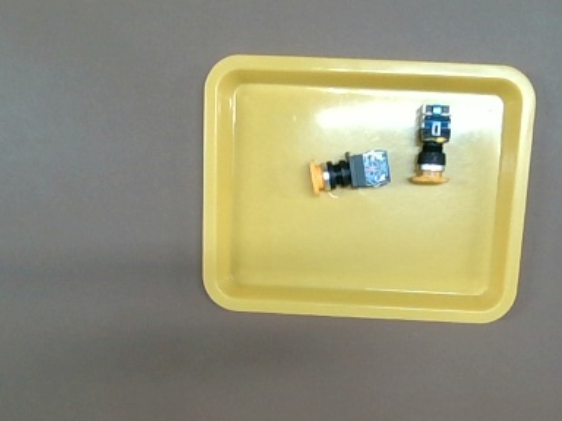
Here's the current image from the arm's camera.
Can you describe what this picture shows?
Seen from above, a yellow rectangular tray on a plain greyish-brown surface holds two small devices that look like push-button switches, each with an orange end and a black middle.
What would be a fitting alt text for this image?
Two orange-capped devices in a yellow tray
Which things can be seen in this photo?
A yellow tray and two small devices with orange ends, black necks and boxy bodies, on a plain greyish-brown surface.
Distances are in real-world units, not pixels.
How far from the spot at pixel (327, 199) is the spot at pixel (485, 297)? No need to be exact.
8 inches
